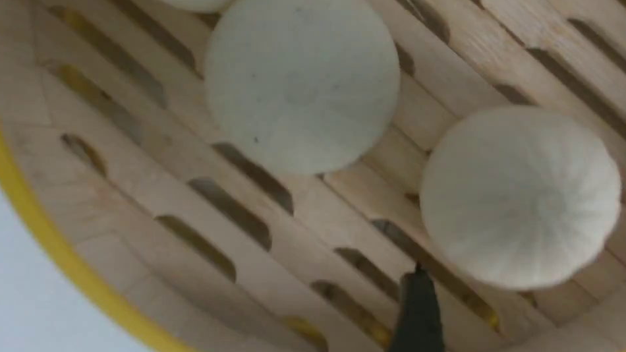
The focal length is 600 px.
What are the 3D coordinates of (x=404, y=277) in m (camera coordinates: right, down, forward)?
(0.027, 0.029, 0.173)

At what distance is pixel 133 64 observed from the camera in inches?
6.87

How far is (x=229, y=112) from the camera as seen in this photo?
141 mm

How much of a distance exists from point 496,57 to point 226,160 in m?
0.083

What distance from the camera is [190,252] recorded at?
7.08 inches

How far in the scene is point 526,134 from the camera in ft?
0.467

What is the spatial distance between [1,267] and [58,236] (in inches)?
2.56

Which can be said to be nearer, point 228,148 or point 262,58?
point 262,58

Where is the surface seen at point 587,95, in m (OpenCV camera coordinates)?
(0.078, -0.023, 0.167)

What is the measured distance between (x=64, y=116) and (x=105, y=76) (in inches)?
0.68

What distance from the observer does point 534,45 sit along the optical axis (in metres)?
0.167

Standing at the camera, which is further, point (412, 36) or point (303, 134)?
point (412, 36)

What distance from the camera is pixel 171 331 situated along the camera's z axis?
0.165 metres

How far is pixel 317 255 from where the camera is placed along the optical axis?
17.7 cm

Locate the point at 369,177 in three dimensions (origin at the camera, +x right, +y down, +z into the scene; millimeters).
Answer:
(16, 0, 173)

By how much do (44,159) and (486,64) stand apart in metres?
0.127

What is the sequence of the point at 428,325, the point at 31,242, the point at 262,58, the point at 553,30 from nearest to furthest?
the point at 428,325
the point at 262,58
the point at 553,30
the point at 31,242

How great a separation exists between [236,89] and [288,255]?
0.060 meters

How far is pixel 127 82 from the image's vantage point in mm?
175

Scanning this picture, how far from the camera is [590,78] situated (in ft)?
0.548

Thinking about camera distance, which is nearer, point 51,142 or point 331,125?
point 331,125

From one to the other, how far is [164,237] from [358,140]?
0.070m

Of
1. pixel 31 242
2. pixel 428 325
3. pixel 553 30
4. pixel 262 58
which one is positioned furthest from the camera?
pixel 31 242
